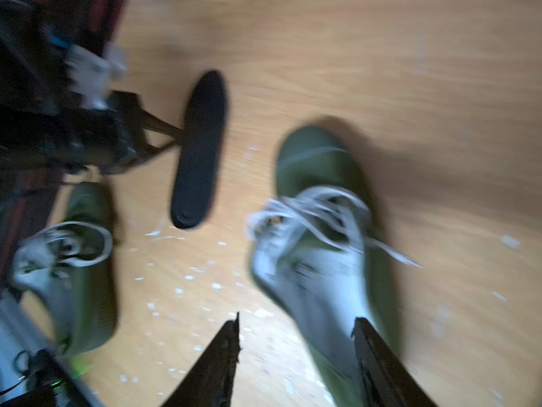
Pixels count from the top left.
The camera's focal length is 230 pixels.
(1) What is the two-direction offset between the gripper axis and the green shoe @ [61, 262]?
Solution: Left by 346mm; down by 142mm.
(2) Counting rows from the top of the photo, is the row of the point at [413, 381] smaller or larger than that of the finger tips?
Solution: Larger.
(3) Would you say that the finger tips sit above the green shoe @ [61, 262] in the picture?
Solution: Nope.
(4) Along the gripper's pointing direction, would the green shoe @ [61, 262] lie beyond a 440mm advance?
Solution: Nope.
